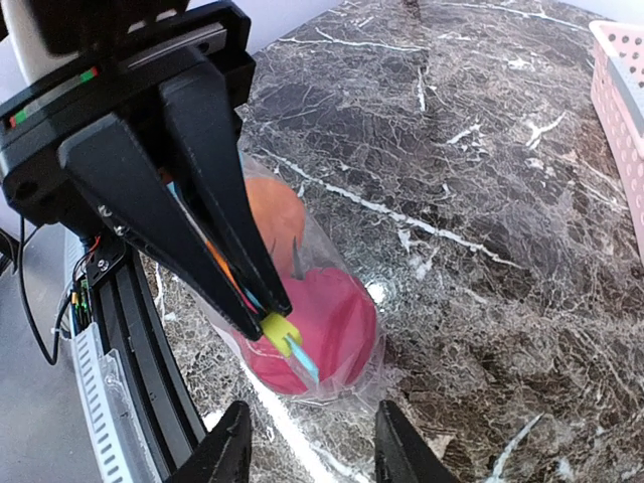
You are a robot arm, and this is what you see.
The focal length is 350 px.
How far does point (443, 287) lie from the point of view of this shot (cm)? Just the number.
21.6
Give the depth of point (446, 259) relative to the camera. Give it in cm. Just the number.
22.6
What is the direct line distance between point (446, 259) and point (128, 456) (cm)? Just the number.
29.7
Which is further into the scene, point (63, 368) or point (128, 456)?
point (63, 368)
